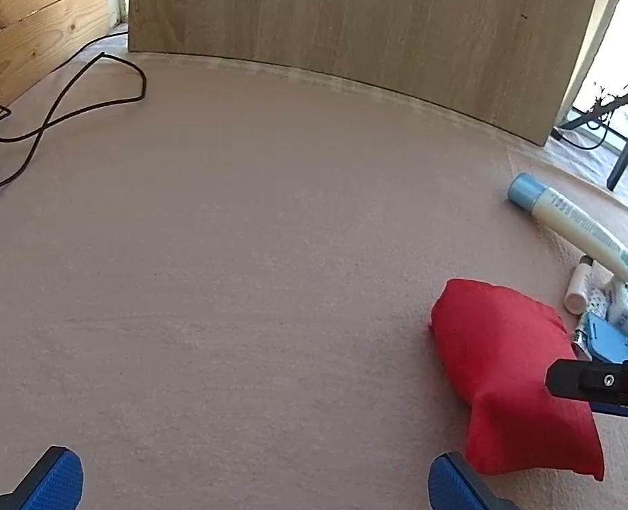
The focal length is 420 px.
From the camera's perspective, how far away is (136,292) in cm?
23.4

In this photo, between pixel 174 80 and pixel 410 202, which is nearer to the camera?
pixel 410 202

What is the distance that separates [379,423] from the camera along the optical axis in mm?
207

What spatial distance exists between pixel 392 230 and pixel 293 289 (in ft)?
0.318

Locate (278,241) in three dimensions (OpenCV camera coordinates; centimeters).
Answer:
(-2.3, -0.9, 28.0)

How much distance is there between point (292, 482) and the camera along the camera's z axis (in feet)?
0.585

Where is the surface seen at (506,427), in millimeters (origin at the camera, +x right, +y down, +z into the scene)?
(96, 78, 176)

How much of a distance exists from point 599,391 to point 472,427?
0.217 ft

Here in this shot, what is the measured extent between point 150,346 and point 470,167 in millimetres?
336

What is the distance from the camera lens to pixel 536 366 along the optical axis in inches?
7.49

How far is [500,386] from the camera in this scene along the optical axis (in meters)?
0.181

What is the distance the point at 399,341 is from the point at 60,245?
0.755ft

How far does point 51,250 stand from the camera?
0.800ft

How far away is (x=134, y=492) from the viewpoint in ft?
0.522

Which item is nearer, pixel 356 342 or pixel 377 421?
pixel 377 421

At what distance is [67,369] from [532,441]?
0.247m

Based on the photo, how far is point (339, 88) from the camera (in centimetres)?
45.9

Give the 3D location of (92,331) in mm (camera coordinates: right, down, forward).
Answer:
(-125, 40, 211)

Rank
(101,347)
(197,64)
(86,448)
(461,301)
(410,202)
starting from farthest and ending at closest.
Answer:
(197,64) > (410,202) > (461,301) > (101,347) > (86,448)

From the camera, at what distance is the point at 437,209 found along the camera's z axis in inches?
13.24

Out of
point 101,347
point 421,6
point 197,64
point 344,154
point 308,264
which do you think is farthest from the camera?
point 197,64

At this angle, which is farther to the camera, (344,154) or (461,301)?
(344,154)

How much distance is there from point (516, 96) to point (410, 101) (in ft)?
0.450
